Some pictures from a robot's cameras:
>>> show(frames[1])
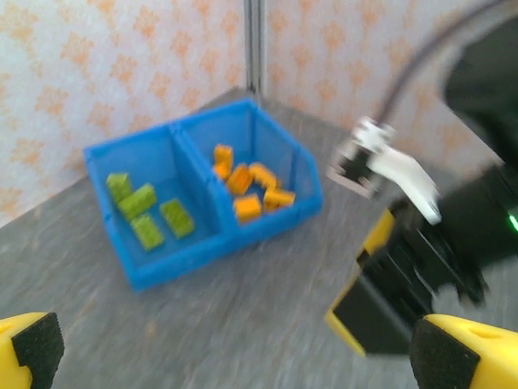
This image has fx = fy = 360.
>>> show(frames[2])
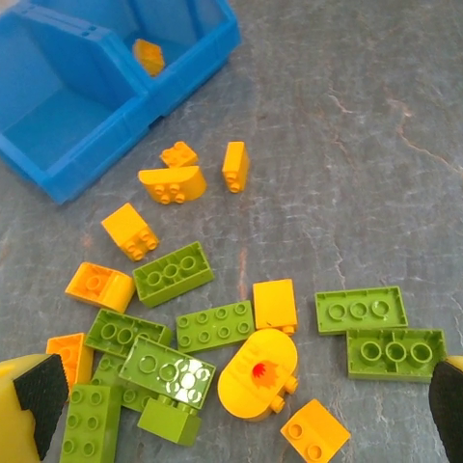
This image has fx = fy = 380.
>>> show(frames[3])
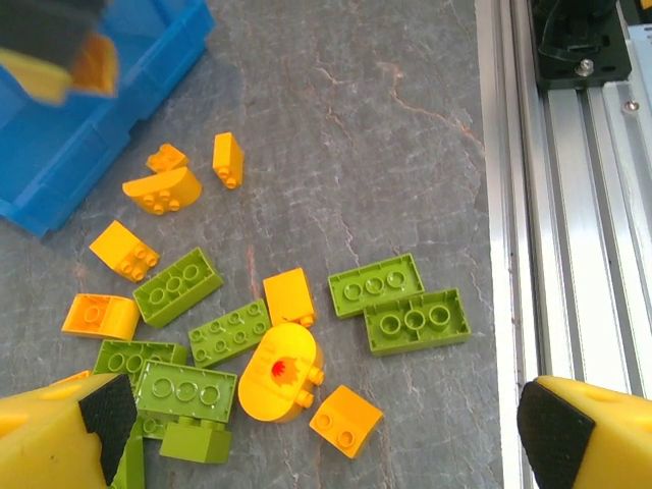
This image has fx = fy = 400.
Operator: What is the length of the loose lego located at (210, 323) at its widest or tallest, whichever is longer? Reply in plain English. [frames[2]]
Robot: Approximately 6.3 centimetres.
